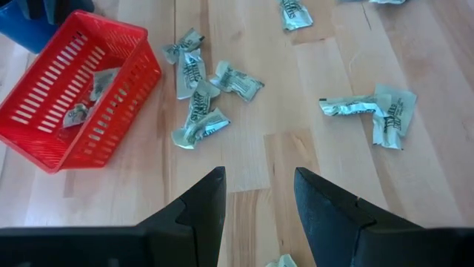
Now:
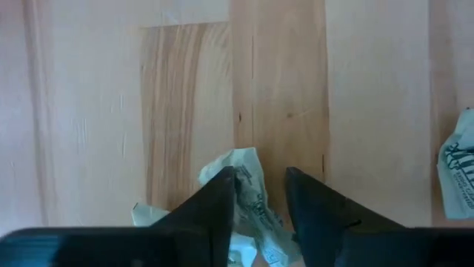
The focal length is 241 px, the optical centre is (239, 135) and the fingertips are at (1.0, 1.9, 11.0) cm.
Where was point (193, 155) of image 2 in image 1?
[257, 263]
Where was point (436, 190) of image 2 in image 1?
out of view
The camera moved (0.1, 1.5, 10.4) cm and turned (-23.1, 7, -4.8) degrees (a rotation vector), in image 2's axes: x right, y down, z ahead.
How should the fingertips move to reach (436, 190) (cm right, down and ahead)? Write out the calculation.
Match in image 1: out of view, so can't triangulate
Estimated depth ≈ 10.5 cm
Right of the camera = (x - centre x) * depth / focal length = (436 - 239) * 10.5 / 241 = 8.6 cm
Down from the camera = (y - centre y) * depth / focal length = (190 - 135) * 10.5 / 241 = 2.4 cm
Offset = (right, down, depth) - fingertips = (8.6, 2.4, 10.5) - (1.0, 1.9, 11.0) = (7.6, 0.5, -0.5) cm
Is that point where the fingertips would close? no
